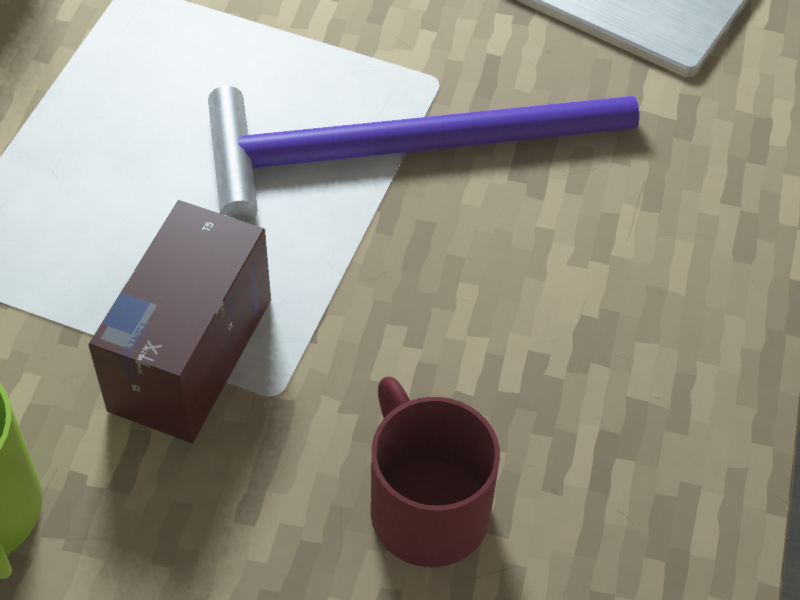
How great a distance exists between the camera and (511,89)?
1146mm

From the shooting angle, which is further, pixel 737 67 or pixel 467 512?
pixel 737 67

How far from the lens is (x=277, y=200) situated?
107.7 centimetres

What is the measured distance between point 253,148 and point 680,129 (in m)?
0.325

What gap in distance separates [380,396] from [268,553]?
0.394 feet

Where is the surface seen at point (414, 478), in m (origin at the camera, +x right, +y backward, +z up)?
(0.009, -0.948, -0.114)

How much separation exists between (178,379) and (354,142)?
0.876 ft

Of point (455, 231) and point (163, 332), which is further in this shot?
point (455, 231)

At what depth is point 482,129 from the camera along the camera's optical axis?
1.092m

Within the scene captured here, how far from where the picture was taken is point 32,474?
0.910 meters

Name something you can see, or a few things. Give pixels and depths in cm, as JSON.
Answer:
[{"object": "hammer", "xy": [386, 137], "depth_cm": 108.4}, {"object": "mug", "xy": [432, 472], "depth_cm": 95.0}]

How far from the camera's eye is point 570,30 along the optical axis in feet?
3.884

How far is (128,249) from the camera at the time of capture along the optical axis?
104.9 centimetres

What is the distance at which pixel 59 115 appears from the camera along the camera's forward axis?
3.672 feet

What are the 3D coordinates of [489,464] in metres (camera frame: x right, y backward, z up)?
(0.055, -0.904, -0.100)

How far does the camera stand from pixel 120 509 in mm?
935

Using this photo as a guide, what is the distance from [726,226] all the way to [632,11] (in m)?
0.213

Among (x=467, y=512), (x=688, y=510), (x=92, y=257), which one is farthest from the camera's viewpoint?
(x=92, y=257)
